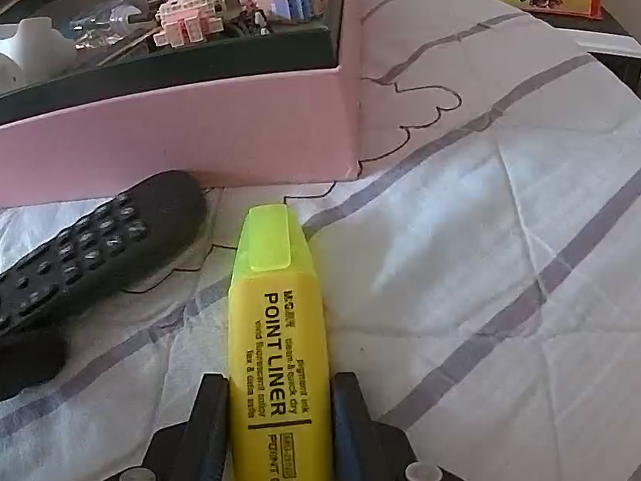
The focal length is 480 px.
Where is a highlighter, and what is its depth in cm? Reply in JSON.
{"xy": [278, 339], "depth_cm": 11.5}
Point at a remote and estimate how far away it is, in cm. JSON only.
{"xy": [153, 220], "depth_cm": 15.8}
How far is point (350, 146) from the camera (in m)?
0.158
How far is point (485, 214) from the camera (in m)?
0.143
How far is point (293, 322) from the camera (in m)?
0.117
